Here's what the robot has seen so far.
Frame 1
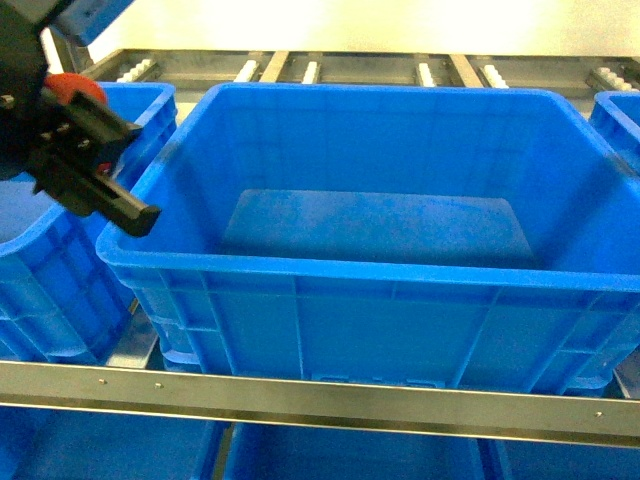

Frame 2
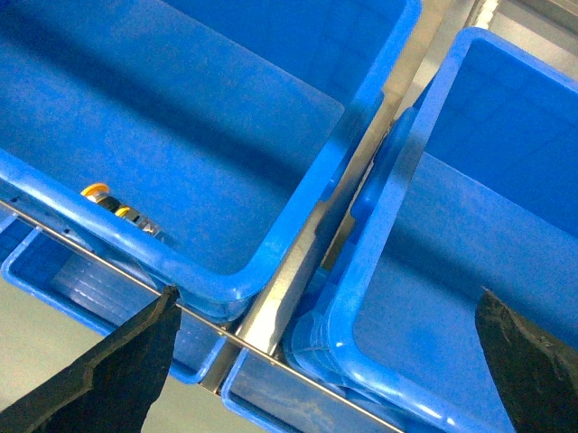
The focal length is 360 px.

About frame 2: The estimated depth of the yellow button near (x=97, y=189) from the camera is 13.6 inches.
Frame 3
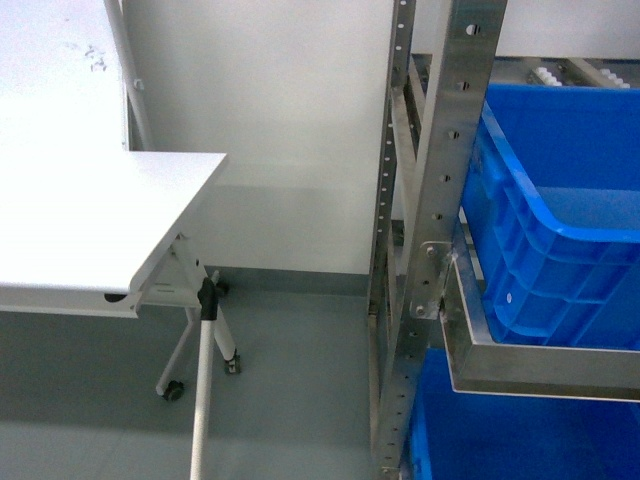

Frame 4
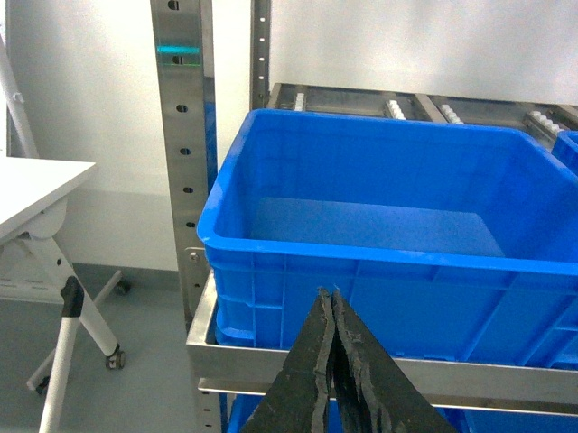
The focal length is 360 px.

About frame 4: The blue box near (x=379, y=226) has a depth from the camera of 23.3 inches.
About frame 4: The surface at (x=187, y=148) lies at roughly 16.1 inches from the camera.
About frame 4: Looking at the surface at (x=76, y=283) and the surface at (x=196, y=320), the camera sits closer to the surface at (x=196, y=320).
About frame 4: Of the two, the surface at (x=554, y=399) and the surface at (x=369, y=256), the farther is the surface at (x=554, y=399).
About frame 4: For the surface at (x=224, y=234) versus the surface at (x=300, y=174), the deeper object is the surface at (x=300, y=174).
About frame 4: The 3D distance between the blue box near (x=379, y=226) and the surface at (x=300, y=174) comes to 6.2 inches.
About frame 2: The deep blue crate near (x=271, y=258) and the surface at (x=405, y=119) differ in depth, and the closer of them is the deep blue crate near (x=271, y=258).
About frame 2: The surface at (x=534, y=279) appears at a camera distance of 17.4 inches.
